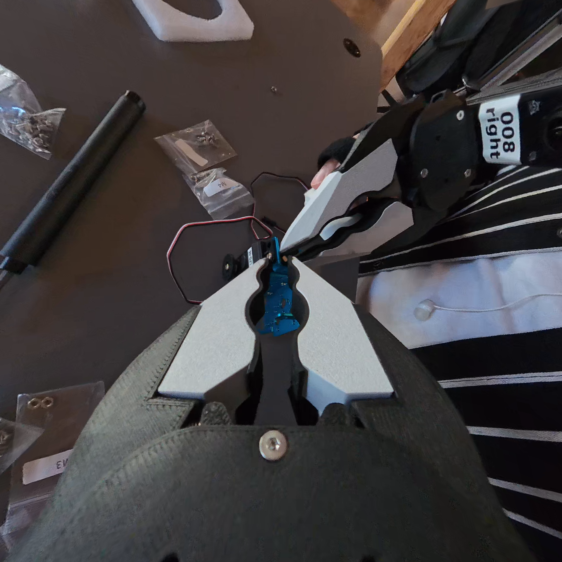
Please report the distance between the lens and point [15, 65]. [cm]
Point [15, 65] sits about 17.1 cm away.

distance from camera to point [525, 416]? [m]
About 0.154 m from the camera.

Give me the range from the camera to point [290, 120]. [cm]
About 28.0 cm.

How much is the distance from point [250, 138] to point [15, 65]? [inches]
7.0 in

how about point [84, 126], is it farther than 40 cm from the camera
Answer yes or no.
no

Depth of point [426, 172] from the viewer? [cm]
The depth is 16.4 cm.

